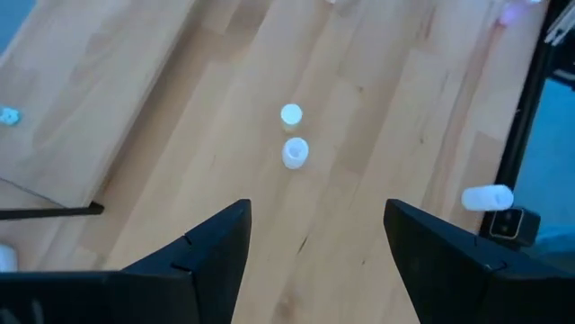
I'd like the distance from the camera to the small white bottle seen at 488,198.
I'd say 15.0 in.
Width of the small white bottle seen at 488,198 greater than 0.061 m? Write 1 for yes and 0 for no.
0
